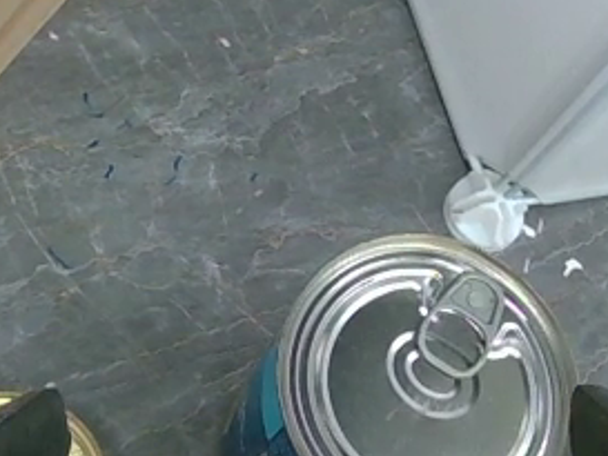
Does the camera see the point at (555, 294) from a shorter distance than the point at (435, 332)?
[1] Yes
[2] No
2

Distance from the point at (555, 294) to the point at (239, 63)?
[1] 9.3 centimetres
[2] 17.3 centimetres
2

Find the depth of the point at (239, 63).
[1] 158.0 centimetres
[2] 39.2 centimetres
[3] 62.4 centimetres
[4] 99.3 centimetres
2

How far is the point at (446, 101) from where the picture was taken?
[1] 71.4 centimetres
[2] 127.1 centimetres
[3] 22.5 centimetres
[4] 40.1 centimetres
4

